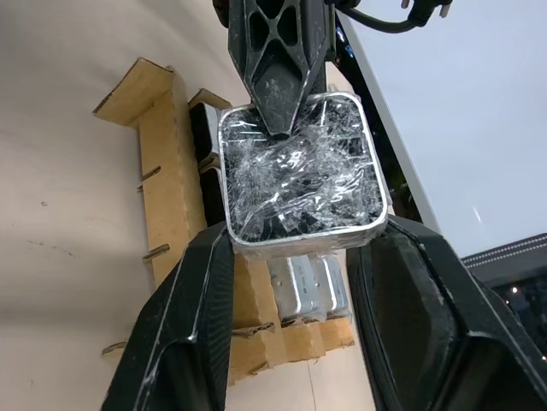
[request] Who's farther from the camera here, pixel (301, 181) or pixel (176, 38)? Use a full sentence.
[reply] Between pixel (301, 181) and pixel (176, 38), the more distant from the lens is pixel (176, 38).
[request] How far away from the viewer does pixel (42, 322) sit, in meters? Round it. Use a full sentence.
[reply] Along the camera's viewing axis, pixel (42, 322) is 0.14 m out.
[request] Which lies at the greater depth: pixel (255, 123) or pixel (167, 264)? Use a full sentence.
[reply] Of pixel (255, 123) and pixel (167, 264), the camera is farther from pixel (167, 264).
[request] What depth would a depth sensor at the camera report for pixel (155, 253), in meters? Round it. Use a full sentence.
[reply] The estimated depth of pixel (155, 253) from the camera is 0.18 m.
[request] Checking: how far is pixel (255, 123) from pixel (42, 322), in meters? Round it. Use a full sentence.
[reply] The direct distance between pixel (255, 123) and pixel (42, 322) works out to 0.12 m.
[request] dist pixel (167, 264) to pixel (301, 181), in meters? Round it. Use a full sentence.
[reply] The direct distance between pixel (167, 264) and pixel (301, 181) works out to 0.11 m.
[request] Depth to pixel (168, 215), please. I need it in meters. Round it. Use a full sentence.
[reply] The distance from the camera to pixel (168, 215) comes out to 0.18 m.
